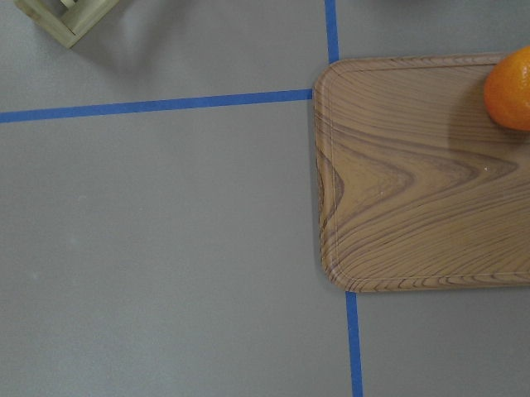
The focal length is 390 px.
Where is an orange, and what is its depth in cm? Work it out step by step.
Pixel: (509, 89)
Edges: (506, 55), (506, 127)
Size in the image = 127 - 55 = 72 px
Physical size ~ 6.0 cm
Depth = focal length * physical size / size in the image = 390 * 6.0 / 72 = 32.5 cm
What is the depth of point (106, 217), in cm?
37.0
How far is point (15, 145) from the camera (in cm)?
37.3
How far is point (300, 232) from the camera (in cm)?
36.5
